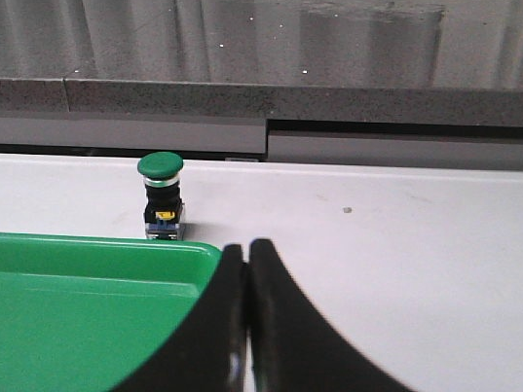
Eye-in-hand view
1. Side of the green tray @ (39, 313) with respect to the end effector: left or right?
Left
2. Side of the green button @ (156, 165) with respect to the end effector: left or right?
Left
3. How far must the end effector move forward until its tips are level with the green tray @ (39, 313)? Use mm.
187 millimeters
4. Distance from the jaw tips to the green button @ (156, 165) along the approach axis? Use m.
0.265 meters
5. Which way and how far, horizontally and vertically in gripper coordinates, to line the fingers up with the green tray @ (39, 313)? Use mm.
Left 152 millimeters, then down 165 millimeters
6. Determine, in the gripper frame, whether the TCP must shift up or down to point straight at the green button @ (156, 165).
Down
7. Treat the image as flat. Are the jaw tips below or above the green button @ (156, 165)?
Below
